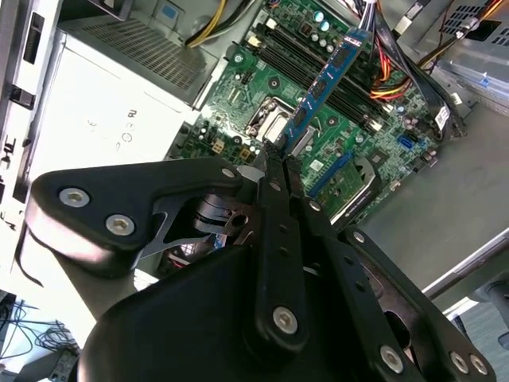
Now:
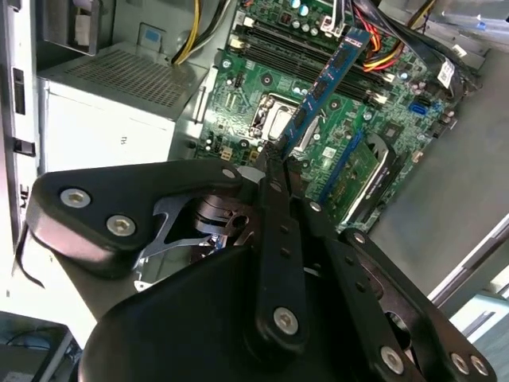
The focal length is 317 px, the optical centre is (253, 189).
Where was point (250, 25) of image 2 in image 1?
[272, 27]
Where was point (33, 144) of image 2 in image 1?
[33, 96]
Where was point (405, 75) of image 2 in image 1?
[401, 108]
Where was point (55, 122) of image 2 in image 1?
[63, 78]
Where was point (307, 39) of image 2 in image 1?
[322, 54]
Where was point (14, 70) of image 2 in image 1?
[34, 15]
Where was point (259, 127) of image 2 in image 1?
[256, 127]
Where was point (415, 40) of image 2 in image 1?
[423, 81]
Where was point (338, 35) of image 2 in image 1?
hidden
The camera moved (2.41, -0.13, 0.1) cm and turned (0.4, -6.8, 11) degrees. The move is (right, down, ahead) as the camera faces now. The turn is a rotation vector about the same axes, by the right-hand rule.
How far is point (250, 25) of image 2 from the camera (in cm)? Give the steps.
Match in image 1: (272, 27)
Lens distortion: small
Without the rotation = (272, 27) rotated by (-0.4, 6.8, -11) degrees = (278, 24)
Disparity in x = 278 - 250 = 28 px
Pixels from centre = 278 - 253 = 25 px
Depth = (focal length · move right - pixels from centre · move ahead) / disparity = (317 · 2.41 - 25 · 0.1) / 28 = (763.97 - 2.5) / 28 = 761.47 / 28 = 27.2 cm
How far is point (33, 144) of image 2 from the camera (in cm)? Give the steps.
Match in image 1: (33, 96)
Lens distortion: small
Without the rotation = (33, 96) rotated by (-0.4, 6.8, -11) degrees = (73, 142)
Disparity in x = 73 - 33 = 40 px
Pixels from centre = 73 - 253 = -180 px
Depth = (focal length · move right - pixels from centre · move ahead) / disparity = (317 · 2.41 - (-180) · 0.1) / 40 = (763.97 - (-18)) / 40 = 781.97 / 40 = 19.5 cm
